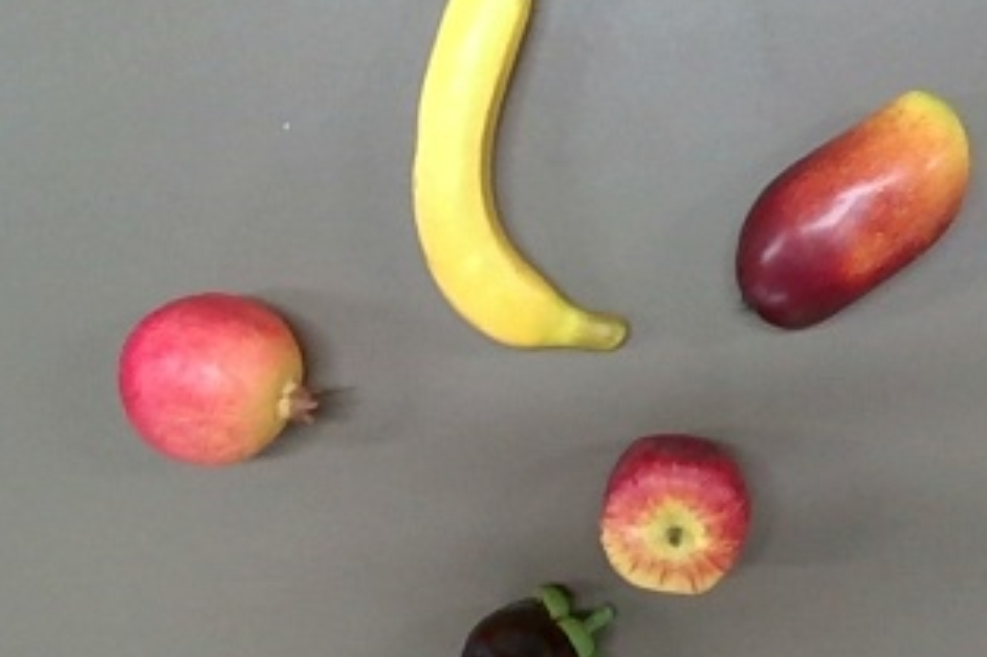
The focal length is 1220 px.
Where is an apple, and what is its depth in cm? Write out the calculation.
Pixel: (677, 513)
Endpoints: (674, 435), (674, 592)
Size in pixels = 592 − 435 = 157 px
Physical size ≈ 6.8 cm
Depth = focal length × physical size ÷ size in pixels = 1220 × 6.8 ÷ 157 = 52.8 cm
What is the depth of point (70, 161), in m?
0.58
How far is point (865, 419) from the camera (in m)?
0.58
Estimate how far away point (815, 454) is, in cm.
58.1
